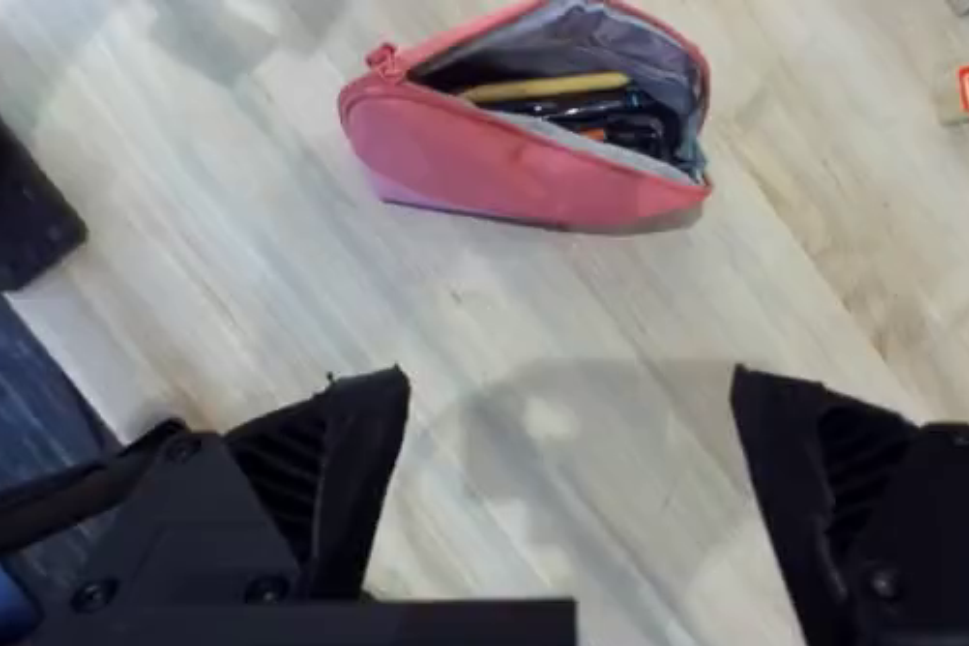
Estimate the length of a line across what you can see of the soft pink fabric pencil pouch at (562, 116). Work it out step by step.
Real size: about 22.1 cm
Edges: (341, 116), (704, 116)
Size in the image = 704 - 341 = 363 px
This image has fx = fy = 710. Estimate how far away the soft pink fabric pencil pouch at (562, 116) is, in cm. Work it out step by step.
Depth = focal length * real size / size in the image = 710 * 22.1 / 363 = 43.2 cm
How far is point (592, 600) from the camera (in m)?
0.49
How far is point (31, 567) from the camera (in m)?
1.33
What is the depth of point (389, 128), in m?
0.40
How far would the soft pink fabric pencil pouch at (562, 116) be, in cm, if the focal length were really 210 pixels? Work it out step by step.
Depth = focal length * real size / size in the image = 210 * 22.1 / 363 = 12.8 cm
